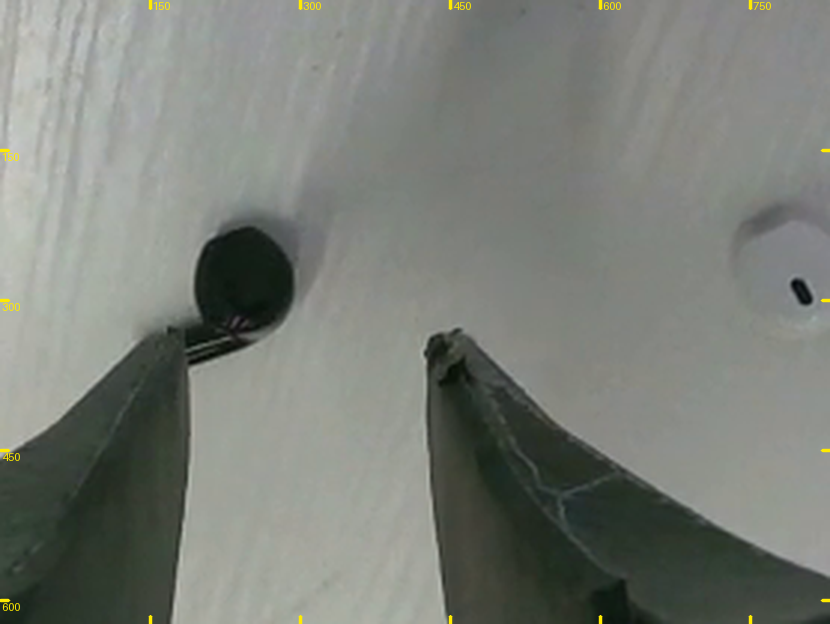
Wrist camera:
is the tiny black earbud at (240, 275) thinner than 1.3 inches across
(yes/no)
Yes
